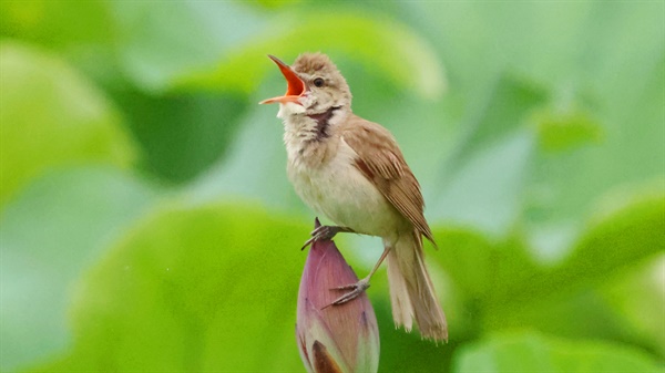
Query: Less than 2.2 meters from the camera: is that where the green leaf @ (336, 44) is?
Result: yes
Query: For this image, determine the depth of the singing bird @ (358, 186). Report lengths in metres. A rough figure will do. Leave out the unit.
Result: 0.84
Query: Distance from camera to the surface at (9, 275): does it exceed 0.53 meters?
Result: yes
